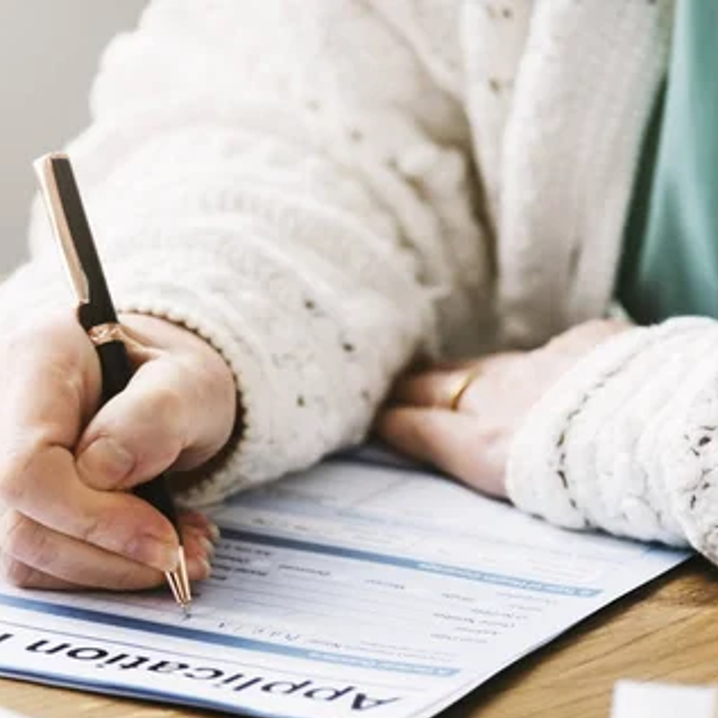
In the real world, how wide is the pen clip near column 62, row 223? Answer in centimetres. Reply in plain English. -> Roughly 0.4 cm.
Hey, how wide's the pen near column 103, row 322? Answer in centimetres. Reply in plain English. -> I'd say 0.9 cm.
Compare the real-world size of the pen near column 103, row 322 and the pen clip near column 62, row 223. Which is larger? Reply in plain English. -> The pen is bigger.
